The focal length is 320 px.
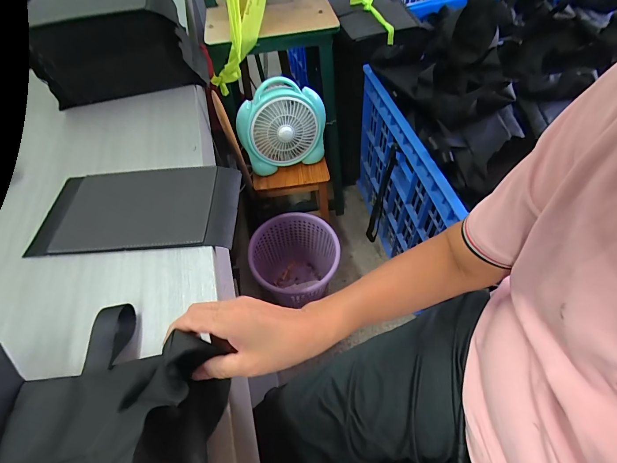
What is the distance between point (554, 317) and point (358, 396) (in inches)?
10.00

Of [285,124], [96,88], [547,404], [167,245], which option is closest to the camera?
[547,404]

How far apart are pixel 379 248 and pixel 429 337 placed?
880mm

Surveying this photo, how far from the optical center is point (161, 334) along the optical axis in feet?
1.199

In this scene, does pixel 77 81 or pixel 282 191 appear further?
pixel 282 191

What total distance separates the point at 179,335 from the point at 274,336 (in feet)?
0.286

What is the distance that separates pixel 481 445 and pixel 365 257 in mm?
976

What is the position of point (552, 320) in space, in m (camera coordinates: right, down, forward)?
(0.198, 0.072, 0.259)

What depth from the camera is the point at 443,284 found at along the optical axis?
369 millimetres

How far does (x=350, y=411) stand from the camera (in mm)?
406

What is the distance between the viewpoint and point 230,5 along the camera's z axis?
2.425 feet

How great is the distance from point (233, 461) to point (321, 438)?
0.160 m

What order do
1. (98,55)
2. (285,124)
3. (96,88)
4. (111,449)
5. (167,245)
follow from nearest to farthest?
(111,449) < (167,245) < (98,55) < (96,88) < (285,124)

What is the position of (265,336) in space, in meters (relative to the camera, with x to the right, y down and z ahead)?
(-0.039, 0.097, 0.294)

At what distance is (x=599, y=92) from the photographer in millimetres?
220

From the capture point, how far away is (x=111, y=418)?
261 mm

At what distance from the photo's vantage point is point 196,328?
0.964 ft

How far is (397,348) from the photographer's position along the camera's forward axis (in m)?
0.424

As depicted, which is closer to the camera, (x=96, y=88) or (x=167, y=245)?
(x=167, y=245)

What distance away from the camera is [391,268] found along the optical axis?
369 mm

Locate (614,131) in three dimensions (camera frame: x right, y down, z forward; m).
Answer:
(0.188, -0.061, 0.196)

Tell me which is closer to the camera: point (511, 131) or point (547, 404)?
point (547, 404)

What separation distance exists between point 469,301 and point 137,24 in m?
0.674
